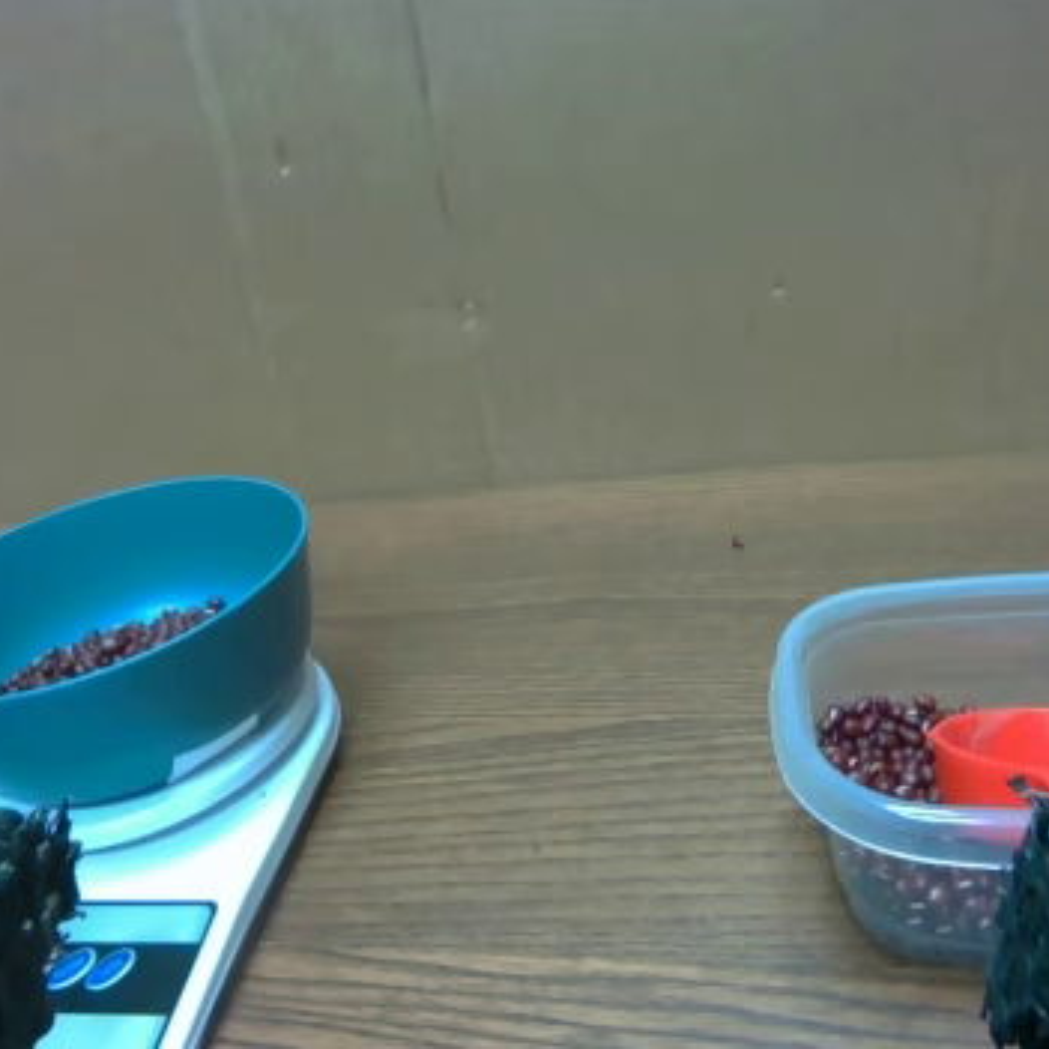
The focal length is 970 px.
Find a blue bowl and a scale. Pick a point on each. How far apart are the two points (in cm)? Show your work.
Blue bowl: pixel (144, 551), depth ≈ 45.1 cm
Scale: pixel (183, 844), depth ≈ 34.4 cm
Difference in the image plane ≈ 11.5 cm
Depth difference = 45.1 - 34.4 = 10.7 cm
Total distance = √(difference in the image plane² + depth difference²) = √(11.5² + 10.7²) = 15.7 cm
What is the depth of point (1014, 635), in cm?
32.9
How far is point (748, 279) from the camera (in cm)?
57.2
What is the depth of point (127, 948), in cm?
31.0
